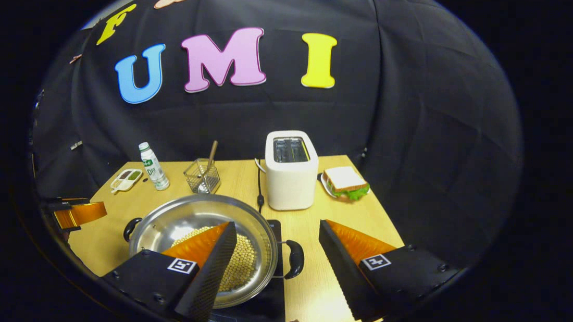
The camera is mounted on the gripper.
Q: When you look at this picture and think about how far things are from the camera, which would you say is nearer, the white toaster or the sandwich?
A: The white toaster.
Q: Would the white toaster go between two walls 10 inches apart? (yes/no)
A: Yes.
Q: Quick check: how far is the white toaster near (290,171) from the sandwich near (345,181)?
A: 7.5 inches.
